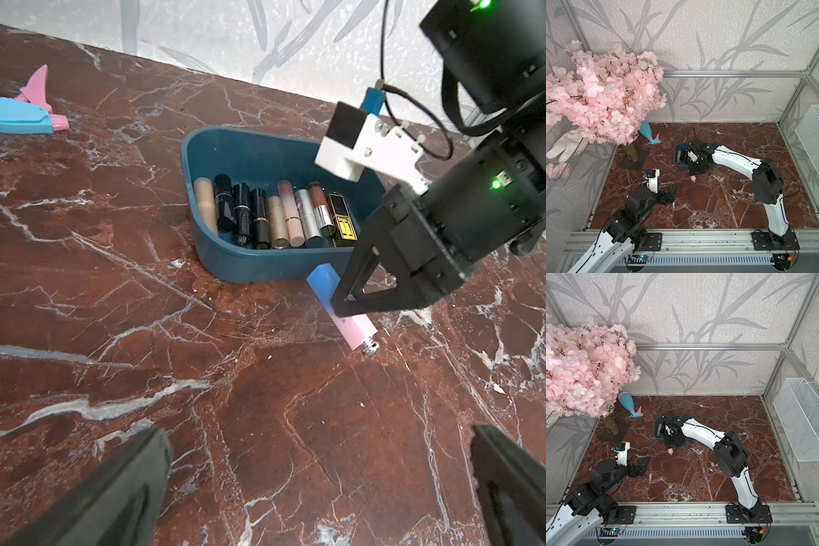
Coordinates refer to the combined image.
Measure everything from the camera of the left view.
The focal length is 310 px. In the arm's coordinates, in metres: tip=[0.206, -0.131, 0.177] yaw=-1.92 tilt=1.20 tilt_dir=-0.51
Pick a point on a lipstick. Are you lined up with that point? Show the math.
Lipstick: at (325, 285)
Where the gripper would land if lowered vertically: (222, 499)
Gap right in the image ≈ 0.048 m
Gap up in the image ≈ 0.135 m
Image right, in the arm's axes = (cos(yaw), sin(yaw)) = (cos(-1.92), sin(-1.92)) = (-0.342, -0.940)
Image up, in the arm's axes = (-sin(yaw), cos(yaw)) = (0.940, -0.342)
Move = gap right × image right + gap up × image up = 0.048 × (-0.342, -0.940) + 0.135 × (0.940, -0.342) = (0.110, -0.091) m
Target = tip + move = (0.206, -0.131) + (0.110, -0.091) = (0.316, -0.222) m
Distance to move = √(0.110² + (-0.091)²) = 0.143 m
Lined up (within 0.02 m)? 0.143 ≥ 0.02, so no
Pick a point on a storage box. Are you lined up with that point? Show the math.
Storage box: at (211, 259)
Where the gripper would land if lowered vertically: (222, 499)
Gap right in the image ≈ -0.046 m
Gap up in the image ≈ 0.162 m
Image right, in the arm's axes = (cos(yaw), sin(yaw)) = (cos(-1.92), sin(-1.92)) = (-0.342, -0.940)
Image up, in the arm's axes = (-sin(yaw), cos(yaw)) = (0.940, -0.342)
Move = gap right × image right + gap up × image up = -0.046 × (-0.342, -0.940) + 0.162 × (0.940, -0.342) = (0.168, -0.012) m
Target = tip + move = (0.206, -0.131) + (0.168, -0.012) = (0.374, -0.143) m
Distance to move = √(0.168² + (-0.012)²) = 0.168 m
Lined up (within 0.02 m)? 0.168 ≥ 0.02, so no
